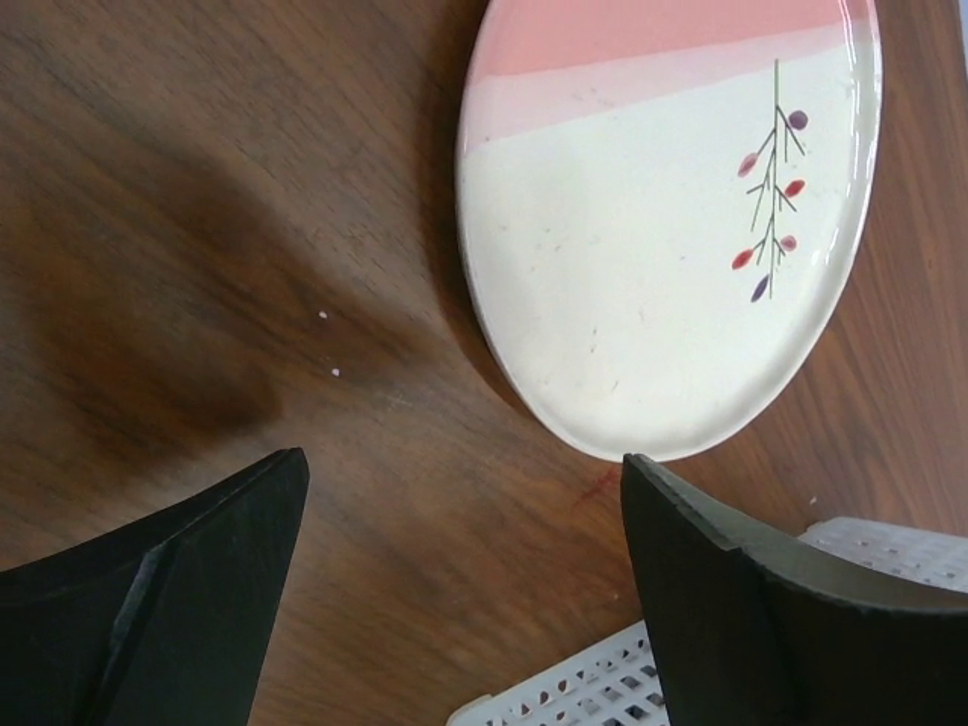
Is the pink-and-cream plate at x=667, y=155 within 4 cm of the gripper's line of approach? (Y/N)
N
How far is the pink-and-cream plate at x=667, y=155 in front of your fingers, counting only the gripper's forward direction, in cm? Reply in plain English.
Ignoring sideways offset, the pink-and-cream plate at x=667, y=155 is ahead of the fingertips along the tool axis by 10.7 cm.
